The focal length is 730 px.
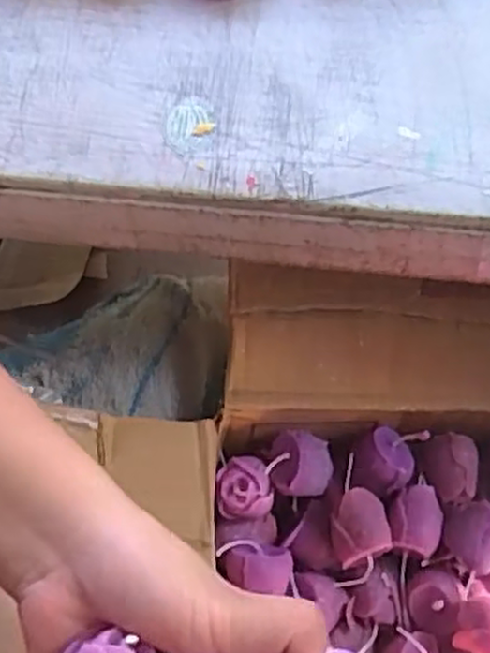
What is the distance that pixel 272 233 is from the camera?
36.4cm

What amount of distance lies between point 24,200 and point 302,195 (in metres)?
0.137

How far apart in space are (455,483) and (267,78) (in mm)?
276

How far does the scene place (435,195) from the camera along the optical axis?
0.355m

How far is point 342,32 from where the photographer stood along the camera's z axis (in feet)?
1.379

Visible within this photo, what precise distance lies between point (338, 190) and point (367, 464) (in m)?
0.191

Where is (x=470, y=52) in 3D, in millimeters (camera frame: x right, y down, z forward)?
(131, -159, 414)

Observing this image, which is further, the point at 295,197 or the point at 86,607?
the point at 295,197

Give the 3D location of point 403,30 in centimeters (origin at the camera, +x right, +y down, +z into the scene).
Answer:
(9.5, -17.7, 42.6)

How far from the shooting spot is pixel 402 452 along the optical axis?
1.545 ft

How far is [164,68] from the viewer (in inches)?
15.47

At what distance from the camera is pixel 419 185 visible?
358mm

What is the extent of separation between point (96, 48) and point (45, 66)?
0.032 m

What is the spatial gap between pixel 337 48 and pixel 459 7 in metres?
0.094

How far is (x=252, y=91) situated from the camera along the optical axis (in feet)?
1.269

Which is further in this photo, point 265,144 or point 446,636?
point 446,636

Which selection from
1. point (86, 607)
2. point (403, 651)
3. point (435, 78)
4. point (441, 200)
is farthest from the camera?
point (403, 651)

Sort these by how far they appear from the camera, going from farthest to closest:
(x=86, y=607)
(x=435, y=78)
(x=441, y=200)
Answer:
(x=435, y=78), (x=441, y=200), (x=86, y=607)

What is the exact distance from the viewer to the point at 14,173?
0.355 m

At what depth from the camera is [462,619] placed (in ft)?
1.457

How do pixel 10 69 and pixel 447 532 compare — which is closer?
pixel 10 69

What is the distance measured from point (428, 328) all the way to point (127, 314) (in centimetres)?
20.3

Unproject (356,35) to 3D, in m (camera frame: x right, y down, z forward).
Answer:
(0.065, -0.171, 0.418)
